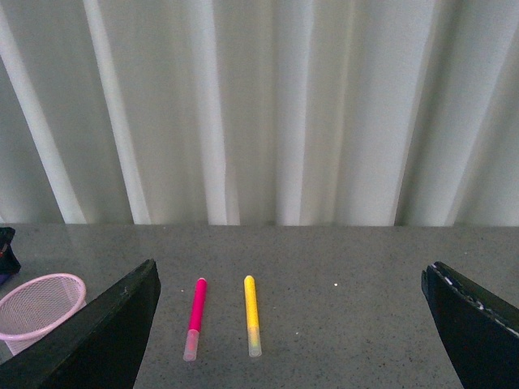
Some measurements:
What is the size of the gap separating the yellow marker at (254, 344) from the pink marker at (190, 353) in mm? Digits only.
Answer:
58
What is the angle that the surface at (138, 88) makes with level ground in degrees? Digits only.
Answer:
87
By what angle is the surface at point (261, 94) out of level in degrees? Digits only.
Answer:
86
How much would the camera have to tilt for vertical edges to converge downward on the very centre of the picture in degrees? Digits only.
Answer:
63
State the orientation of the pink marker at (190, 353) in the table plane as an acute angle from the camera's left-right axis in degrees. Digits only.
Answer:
88
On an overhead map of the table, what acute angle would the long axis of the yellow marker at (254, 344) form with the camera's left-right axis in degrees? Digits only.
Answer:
85
